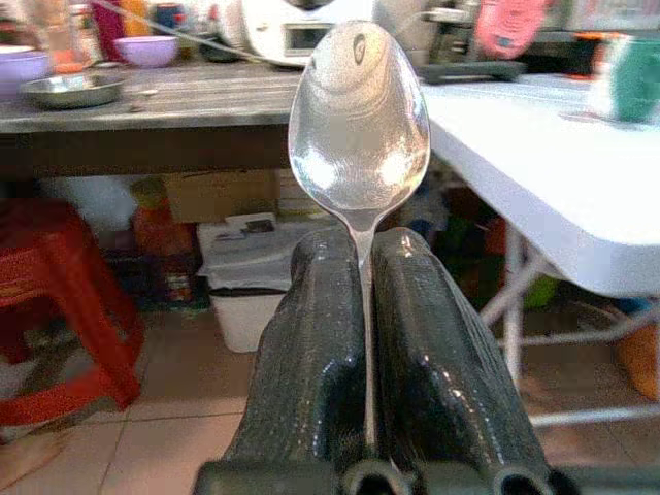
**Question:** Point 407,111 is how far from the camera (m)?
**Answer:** Its depth is about 0.116 meters.

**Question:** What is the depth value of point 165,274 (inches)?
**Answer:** The depth is 51.1 inches.

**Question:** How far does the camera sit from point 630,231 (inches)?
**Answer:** 11.3 inches or so.

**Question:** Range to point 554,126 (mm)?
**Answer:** Estimated at 533 millimeters.

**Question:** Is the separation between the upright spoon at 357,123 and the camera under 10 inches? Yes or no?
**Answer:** Yes.

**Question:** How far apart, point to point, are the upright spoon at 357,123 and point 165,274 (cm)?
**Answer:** About 129.6 centimeters apart.

